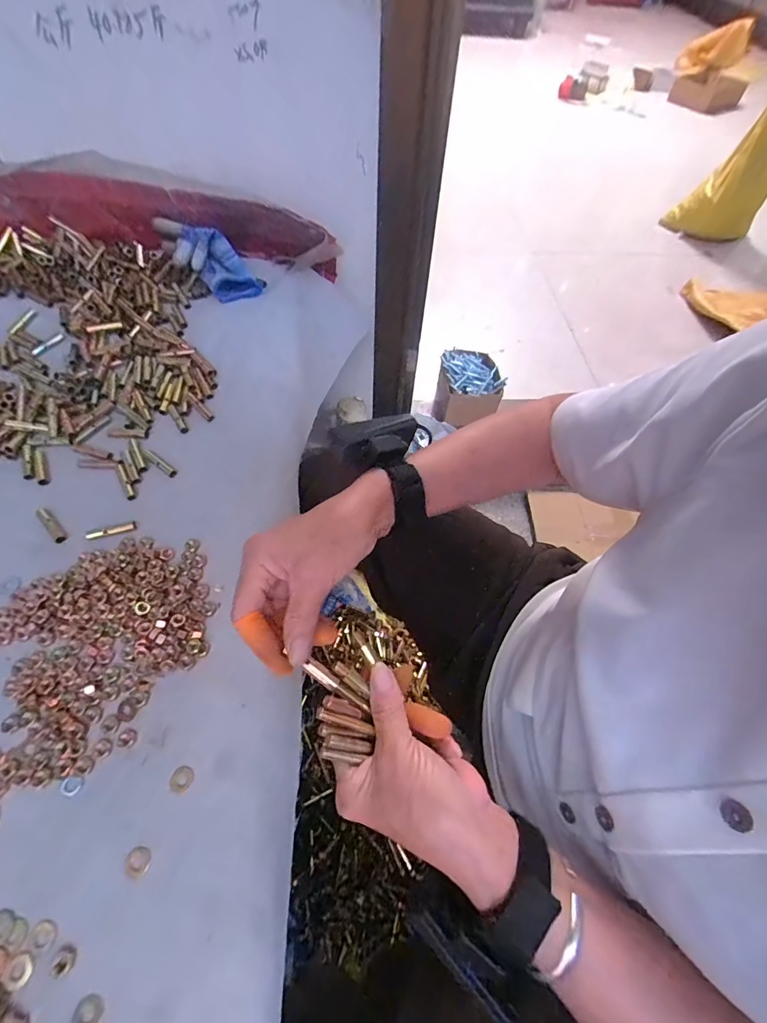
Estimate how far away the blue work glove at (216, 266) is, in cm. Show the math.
Edge pixels: (159, 218), (252, 298)
Physical span: about 17.7 cm
Span in the image = sqrt((252 - 159)^2 + (298 - 218)^2) = 123 px
Focal length: about 420 px
Depth = focal length * physical span / span in the image = 420 * 17.7 / 123 = 60.4 cm
